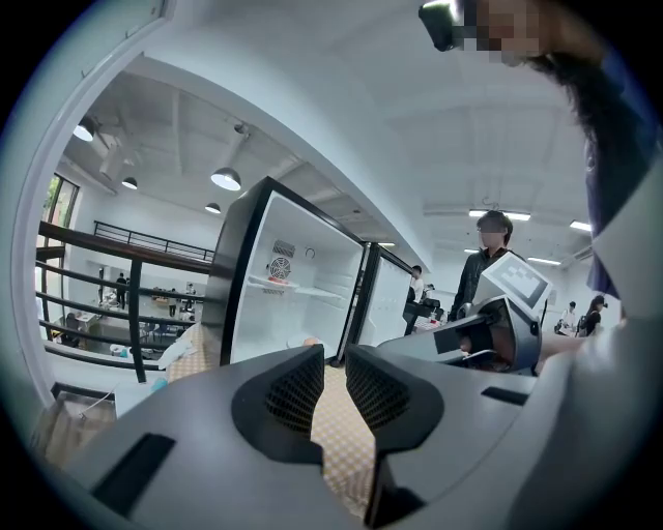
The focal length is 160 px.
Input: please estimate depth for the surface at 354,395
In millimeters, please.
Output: 93 mm
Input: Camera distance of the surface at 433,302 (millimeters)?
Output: 2677 mm
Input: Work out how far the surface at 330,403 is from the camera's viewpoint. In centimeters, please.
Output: 34.8 cm
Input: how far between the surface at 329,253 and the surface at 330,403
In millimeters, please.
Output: 532 mm
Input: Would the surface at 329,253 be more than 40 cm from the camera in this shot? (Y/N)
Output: Y
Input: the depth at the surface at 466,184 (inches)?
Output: 99.3 in
